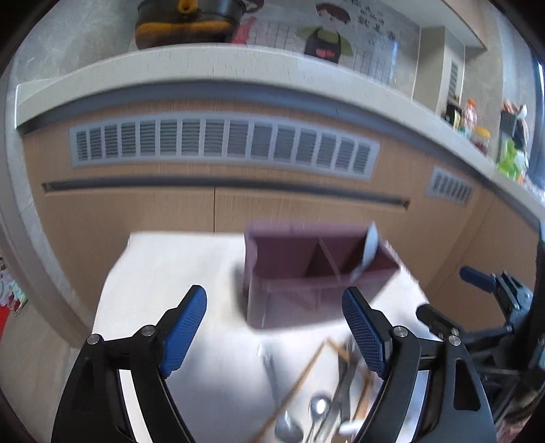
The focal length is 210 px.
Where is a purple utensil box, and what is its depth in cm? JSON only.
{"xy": [298, 270], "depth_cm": 28.6}
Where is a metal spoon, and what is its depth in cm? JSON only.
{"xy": [320, 403], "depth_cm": 16.9}
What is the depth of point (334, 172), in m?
0.357
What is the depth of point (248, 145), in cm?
30.8
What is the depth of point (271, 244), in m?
0.248
